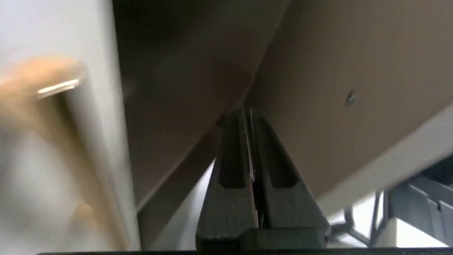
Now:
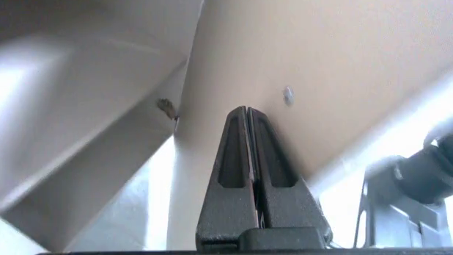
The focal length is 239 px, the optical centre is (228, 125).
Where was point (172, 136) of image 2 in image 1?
hidden
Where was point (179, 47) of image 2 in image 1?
[245, 65]
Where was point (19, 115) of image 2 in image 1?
[124, 131]
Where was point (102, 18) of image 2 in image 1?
[172, 39]
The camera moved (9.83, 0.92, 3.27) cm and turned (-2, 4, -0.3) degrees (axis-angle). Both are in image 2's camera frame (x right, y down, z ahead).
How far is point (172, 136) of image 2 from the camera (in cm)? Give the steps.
Match in image 1: hidden, so can't triangulate
Depth by eye ≈ 65.8 cm
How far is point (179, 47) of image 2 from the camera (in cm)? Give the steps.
Match in image 1: (245, 65)
Lens distortion: small
Without the rotation = (245, 65) rotated by (2, -4, 0.3) degrees = (229, 56)
Parallax in x = 229 - 179 = 50 px
Pixels from centre = 229 - 228 = 1 px
Depth = (focal length × move right - pixels from centre × move ahead) / parallax = (239 × 9.83 - 1 × 3.27) / 50 = (2349.37 - 3.27) / 50 = 2346.1 / 50 = 46.9 cm
